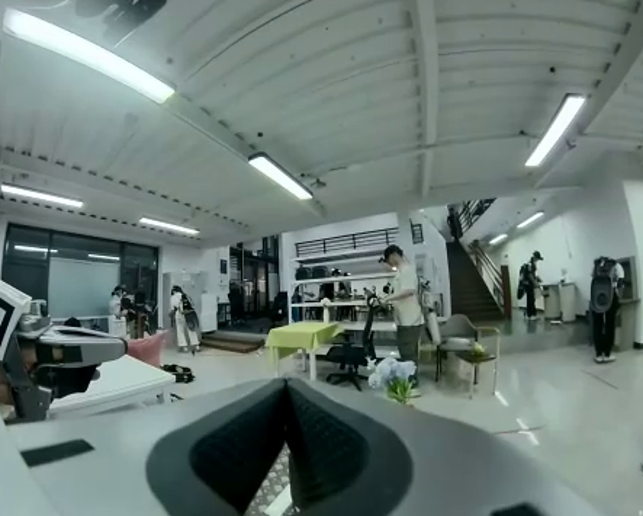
- In terms of depth, which comes first from the camera: point (x=201, y=239) or point (x=112, y=157)? Return JSON.
- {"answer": "point (x=112, y=157)"}
- Which would the camera see as farther away: point (x=83, y=321) or point (x=250, y=92)? Return JSON.
- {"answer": "point (x=83, y=321)"}
- Can you see whether point (x=111, y=313) or point (x=90, y=198) is farther from the camera? Return JSON.
- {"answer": "point (x=111, y=313)"}
- Work out how far point (x=446, y=352) is from the camera's viewpoint. Answer in m. Return JSON.
- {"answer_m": 2.99}
